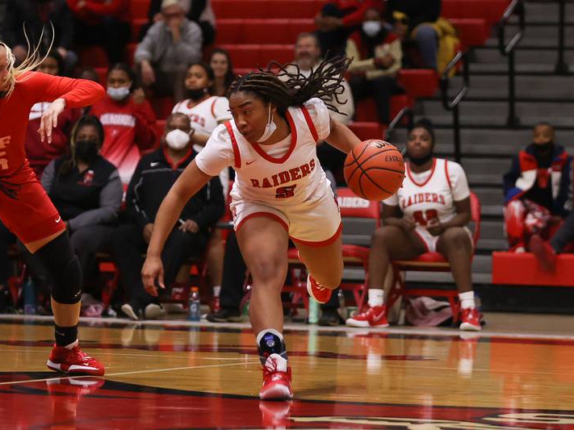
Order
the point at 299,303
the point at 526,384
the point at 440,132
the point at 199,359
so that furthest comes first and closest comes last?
the point at 440,132
the point at 299,303
the point at 199,359
the point at 526,384

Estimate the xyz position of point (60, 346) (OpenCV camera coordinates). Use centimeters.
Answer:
(-103, 60, 829)

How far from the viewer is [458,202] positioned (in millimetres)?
13847

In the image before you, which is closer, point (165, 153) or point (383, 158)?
point (383, 158)

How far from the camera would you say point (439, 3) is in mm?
19066

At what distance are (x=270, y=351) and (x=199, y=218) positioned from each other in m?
6.95

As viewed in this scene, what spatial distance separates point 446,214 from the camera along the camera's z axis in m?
13.9

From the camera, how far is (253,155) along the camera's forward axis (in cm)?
759

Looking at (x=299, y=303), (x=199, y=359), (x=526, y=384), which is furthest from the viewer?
(x=299, y=303)

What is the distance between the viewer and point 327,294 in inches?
373

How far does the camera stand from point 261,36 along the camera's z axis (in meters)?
20.6

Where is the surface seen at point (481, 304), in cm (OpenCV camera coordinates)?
(169, 78, 1578)

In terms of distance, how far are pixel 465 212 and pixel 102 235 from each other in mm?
2845

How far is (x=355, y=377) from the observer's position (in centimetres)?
822

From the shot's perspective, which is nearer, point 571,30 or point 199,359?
point 199,359

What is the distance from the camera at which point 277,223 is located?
7.90 metres

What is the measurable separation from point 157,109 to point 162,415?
12.5 meters

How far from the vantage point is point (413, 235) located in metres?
13.8

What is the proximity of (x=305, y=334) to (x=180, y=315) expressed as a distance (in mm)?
3072

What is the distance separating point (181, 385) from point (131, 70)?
28.9 feet

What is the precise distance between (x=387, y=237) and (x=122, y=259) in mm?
2115

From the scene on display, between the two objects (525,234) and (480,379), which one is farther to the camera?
(525,234)

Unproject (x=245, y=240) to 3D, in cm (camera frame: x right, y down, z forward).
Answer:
(-18, 11, 776)
